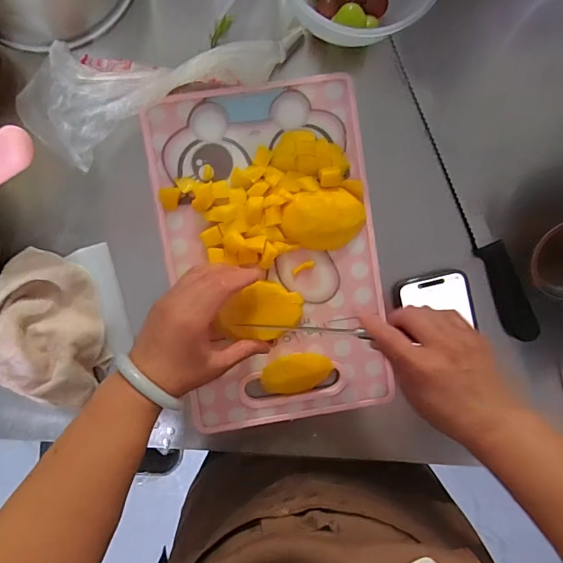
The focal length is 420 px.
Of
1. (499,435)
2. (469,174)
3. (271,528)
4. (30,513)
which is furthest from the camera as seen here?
(469,174)

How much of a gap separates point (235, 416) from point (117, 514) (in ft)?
0.488

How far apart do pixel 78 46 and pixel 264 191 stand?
0.246 m

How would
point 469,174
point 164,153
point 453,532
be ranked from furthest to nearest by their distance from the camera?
point 469,174, point 453,532, point 164,153

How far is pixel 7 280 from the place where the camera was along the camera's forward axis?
422 mm

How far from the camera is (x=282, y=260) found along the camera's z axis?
45.9 centimetres

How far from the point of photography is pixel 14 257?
1.450 ft

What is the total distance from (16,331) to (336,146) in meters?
0.366

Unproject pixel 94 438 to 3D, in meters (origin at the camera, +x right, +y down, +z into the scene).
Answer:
(-0.153, 0.128, 0.348)

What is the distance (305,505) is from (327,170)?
339 millimetres

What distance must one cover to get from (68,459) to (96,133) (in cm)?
30.1

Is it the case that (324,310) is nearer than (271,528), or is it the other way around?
(271,528)

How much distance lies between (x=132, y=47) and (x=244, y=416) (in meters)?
0.472

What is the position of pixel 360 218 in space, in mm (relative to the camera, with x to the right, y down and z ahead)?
(84, -67, 450)

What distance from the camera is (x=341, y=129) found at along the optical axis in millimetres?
454

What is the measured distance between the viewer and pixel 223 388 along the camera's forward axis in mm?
465

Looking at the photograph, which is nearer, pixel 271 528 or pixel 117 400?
pixel 117 400

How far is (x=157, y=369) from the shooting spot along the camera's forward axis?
368 mm

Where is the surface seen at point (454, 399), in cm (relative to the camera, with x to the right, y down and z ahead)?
(14.3, 9.8, 35.1)

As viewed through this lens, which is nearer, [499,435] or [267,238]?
[499,435]

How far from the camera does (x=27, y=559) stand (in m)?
0.300

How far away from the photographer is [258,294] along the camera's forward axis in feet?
1.459

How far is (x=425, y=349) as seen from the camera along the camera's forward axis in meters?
0.362
